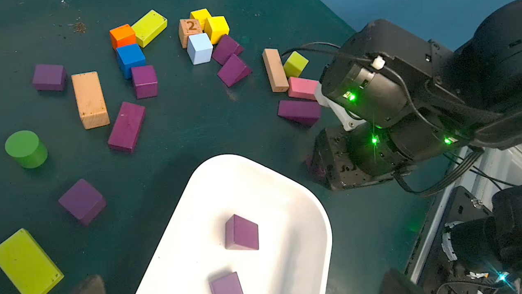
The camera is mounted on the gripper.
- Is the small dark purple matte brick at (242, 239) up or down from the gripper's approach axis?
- In gripper coordinates, the vertical direction toward the small dark purple matte brick at (242, 239) is down.
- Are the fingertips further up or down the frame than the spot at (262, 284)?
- The fingertips are further up in the frame.
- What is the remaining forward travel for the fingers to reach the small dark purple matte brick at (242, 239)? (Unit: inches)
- Along the gripper's pointing direction, the small dark purple matte brick at (242, 239) lies ahead of the fingertips by 6.0 in.
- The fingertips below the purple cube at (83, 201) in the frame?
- Yes.
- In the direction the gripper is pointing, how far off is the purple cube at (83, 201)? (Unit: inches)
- In the gripper's forward direction, the gap from the tips to the purple cube at (83, 201) measures 5.9 in.
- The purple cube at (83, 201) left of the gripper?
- Yes
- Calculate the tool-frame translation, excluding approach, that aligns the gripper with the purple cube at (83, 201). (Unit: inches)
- The in-plane displacement from the gripper axis to the purple cube at (83, 201) amounts to 6.2 in to the left and 4.1 in down.
